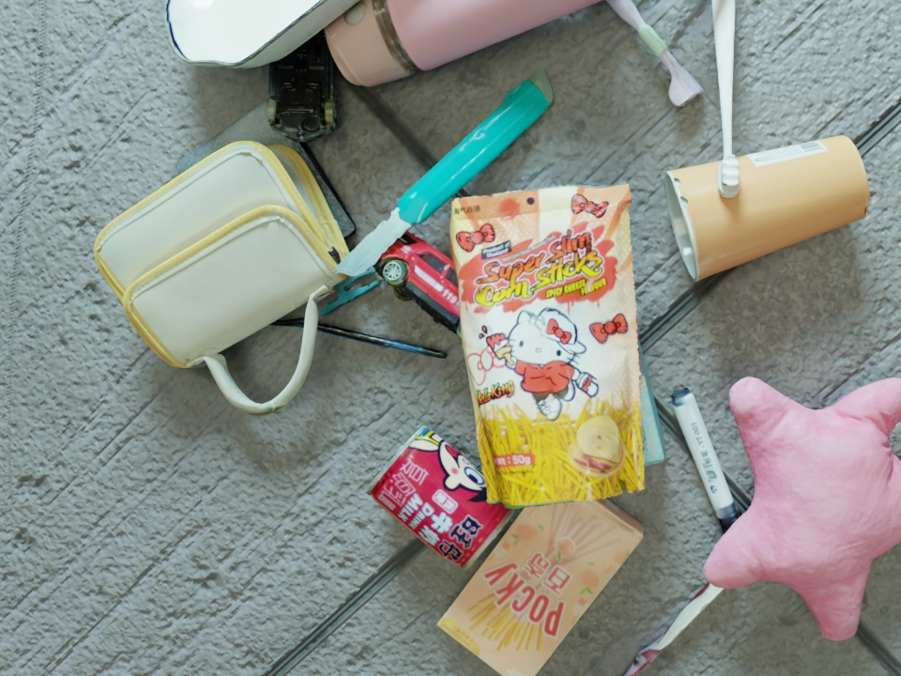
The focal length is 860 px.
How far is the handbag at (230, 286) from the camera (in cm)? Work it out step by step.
Edges: (157, 189), (295, 395)
True span across the view ≈ 18.1 cm
Apparent span = sqrt((295 - 157)^2 + (395 - 189)^2) = 248 px
Distance from the camera = focal length * true span / apparent span = 860 * 18.1 / 248 = 62.8 cm
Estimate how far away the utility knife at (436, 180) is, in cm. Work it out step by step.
Edges: (347, 275), (549, 81)
True span across the view ≈ 20.1 cm
Apparent span = sqrt((549 - 347)^2 + (275 - 81)^2) = 280 px
Distance from the camera = focal length * true span / apparent span = 860 * 20.1 / 280 = 61.7 cm
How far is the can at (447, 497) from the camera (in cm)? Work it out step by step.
Edges: (393, 457), (489, 540)
True span across the view ≈ 9.4 cm
Apparent span = sqrt((489 - 393)^2 + (540 - 457)^2) = 127 px
Distance from the camera = focal length * true span / apparent span = 860 * 9.4 / 127 = 63.7 cm
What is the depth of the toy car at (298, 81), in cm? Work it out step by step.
Edges: (303, 44), (308, 141)
True span across the view ≈ 7.1 cm
Apparent span = sqrt((308 - 303)^2 + (141 - 44)^2) = 97 px
Distance from the camera = focal length * true span / apparent span = 860 * 7.1 / 97 = 62.9 cm
